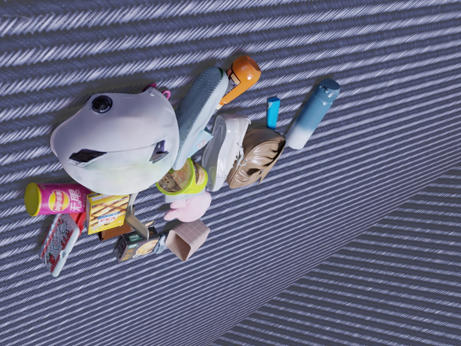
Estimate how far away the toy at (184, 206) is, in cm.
130.2
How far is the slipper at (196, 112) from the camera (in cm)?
96.6
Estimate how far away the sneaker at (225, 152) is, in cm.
114.7
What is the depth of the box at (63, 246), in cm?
107.9
